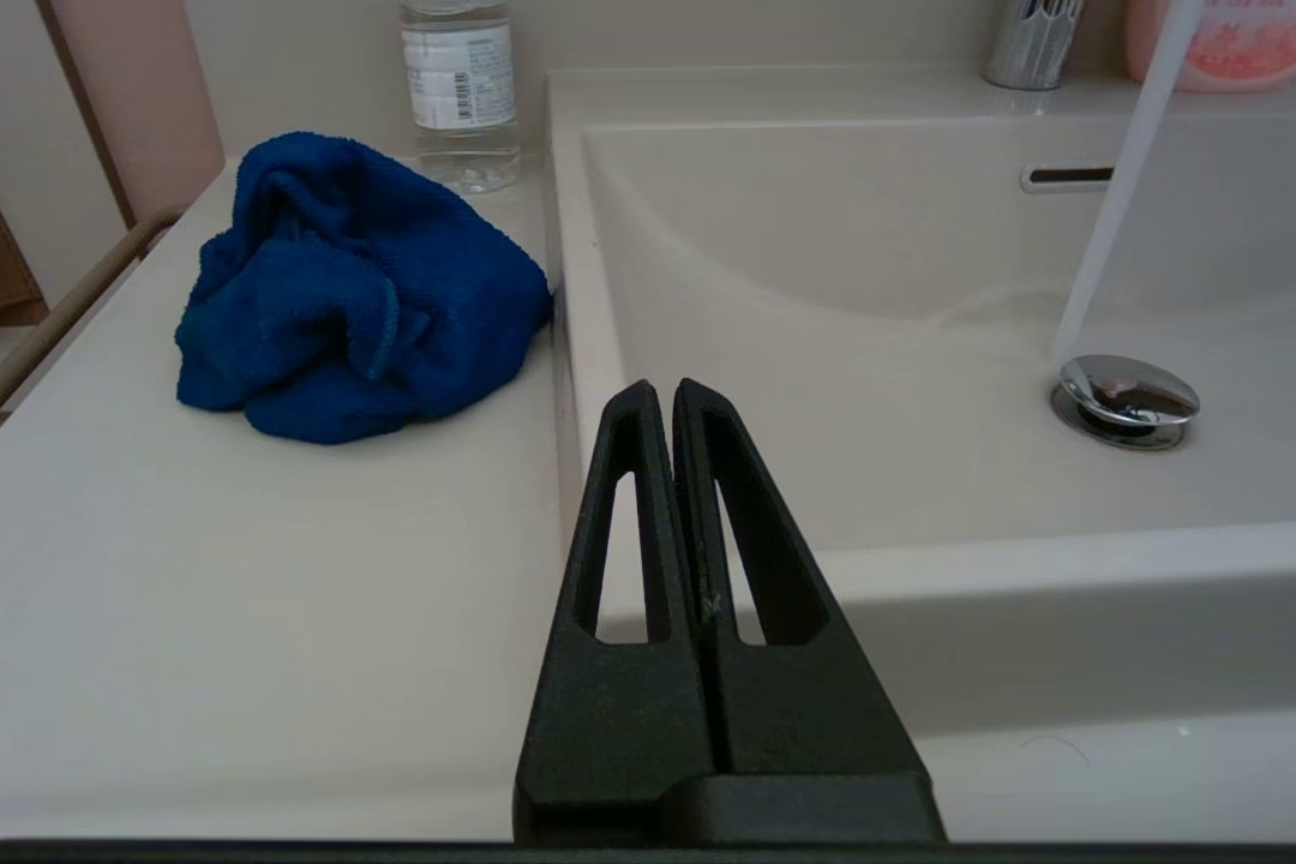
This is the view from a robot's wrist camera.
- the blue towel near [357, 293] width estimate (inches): 5
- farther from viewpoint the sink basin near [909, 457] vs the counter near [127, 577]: sink basin
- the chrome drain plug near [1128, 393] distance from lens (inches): 17
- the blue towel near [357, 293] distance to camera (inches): 10
